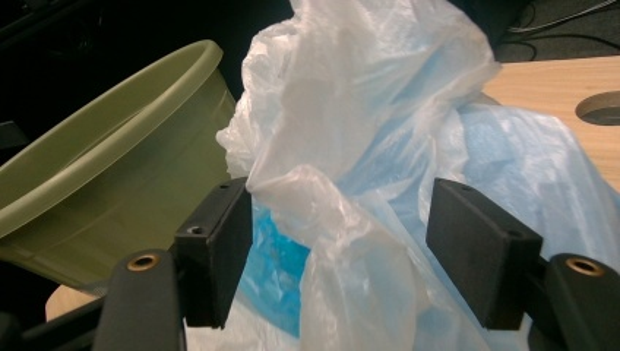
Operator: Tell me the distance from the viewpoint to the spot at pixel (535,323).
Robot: 6.6 centimeters
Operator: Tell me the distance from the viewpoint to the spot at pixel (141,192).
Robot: 17.9 centimeters
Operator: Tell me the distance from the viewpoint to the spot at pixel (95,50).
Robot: 87.9 centimeters
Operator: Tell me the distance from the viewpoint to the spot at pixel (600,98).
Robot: 29.2 centimeters
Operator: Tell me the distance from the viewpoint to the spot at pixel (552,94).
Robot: 31.7 centimeters
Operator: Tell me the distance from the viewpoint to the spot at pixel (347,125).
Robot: 13.1 centimeters
